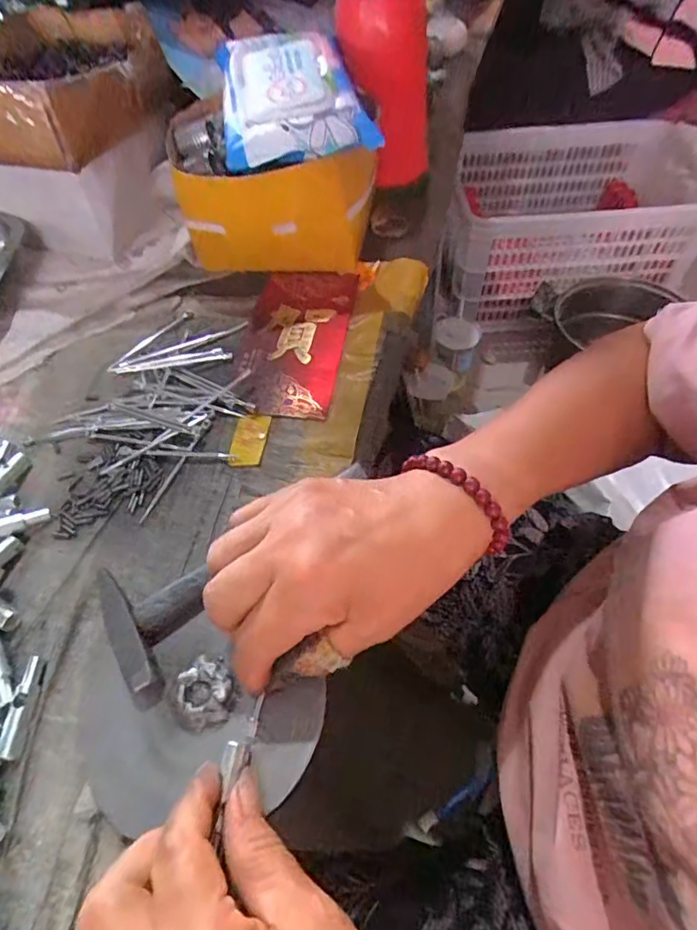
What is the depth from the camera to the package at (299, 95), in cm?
38.5
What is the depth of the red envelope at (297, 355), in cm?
41.5
